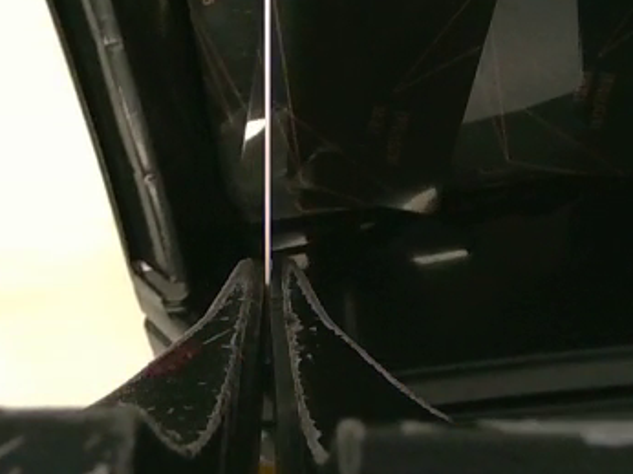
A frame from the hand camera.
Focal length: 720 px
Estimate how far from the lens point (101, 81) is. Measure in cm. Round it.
16 cm
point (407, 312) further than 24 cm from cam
no
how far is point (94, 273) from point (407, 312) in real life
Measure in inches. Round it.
4 in
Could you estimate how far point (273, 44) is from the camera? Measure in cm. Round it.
17 cm
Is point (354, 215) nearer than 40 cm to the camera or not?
yes
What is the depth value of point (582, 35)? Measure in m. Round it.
0.18 m
